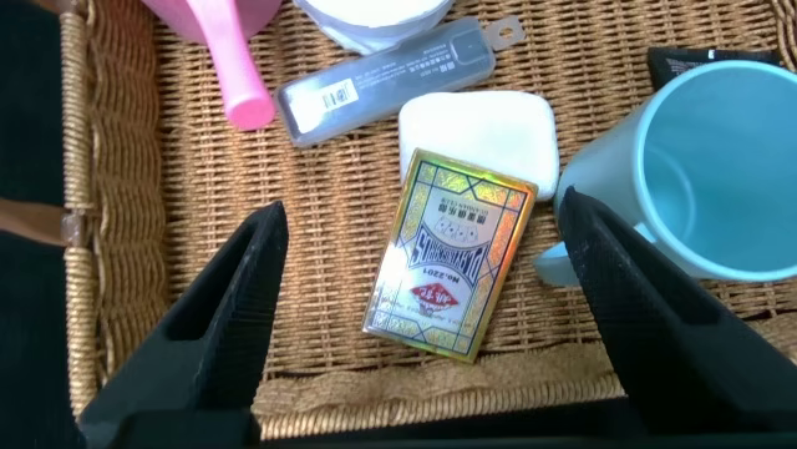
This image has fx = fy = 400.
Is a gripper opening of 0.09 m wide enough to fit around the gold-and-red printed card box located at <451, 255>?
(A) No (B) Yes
(B) Yes
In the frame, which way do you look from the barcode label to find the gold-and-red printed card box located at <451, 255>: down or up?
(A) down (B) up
(A) down
